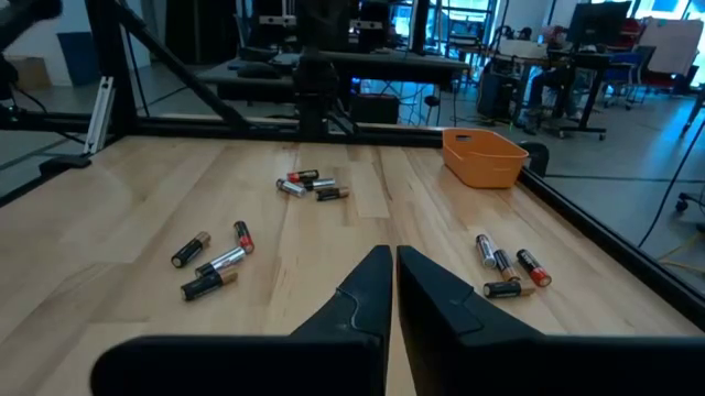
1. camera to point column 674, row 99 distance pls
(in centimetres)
563.5
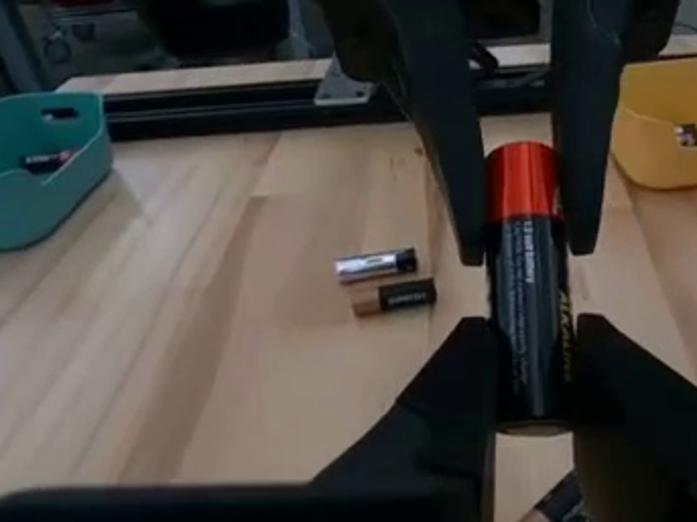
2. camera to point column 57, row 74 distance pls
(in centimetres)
346.4
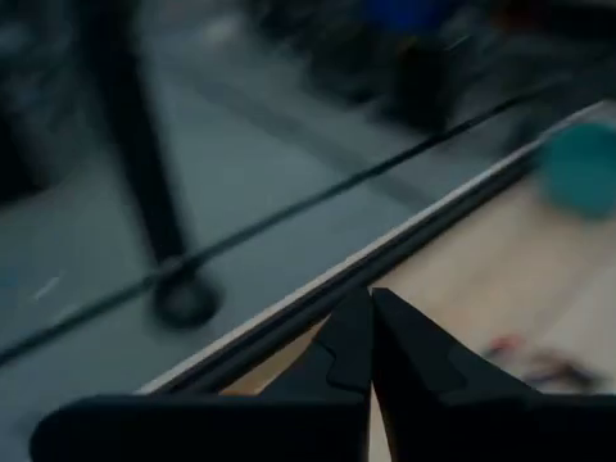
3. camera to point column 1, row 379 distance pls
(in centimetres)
126.0
